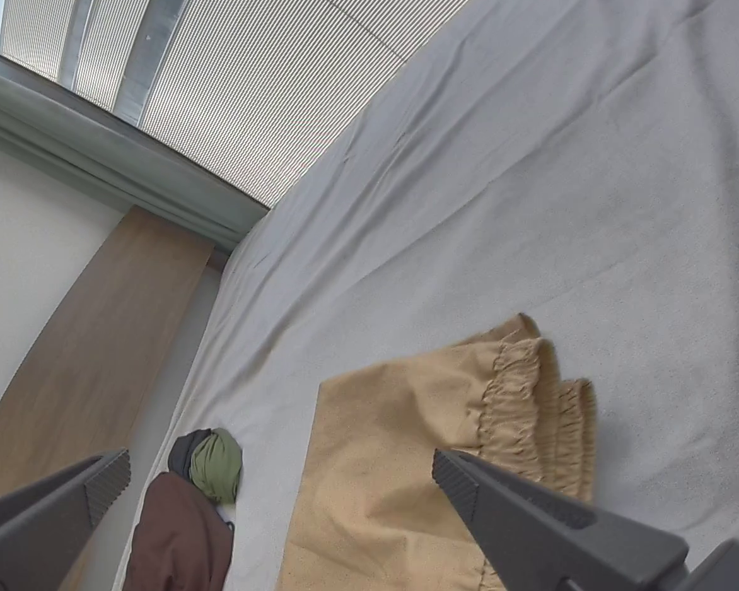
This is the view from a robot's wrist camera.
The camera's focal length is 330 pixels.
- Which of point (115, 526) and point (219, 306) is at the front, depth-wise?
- It's point (115, 526).
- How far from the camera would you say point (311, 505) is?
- Maybe 240 millimeters.
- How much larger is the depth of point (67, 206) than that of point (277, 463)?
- That's about 539 millimeters.
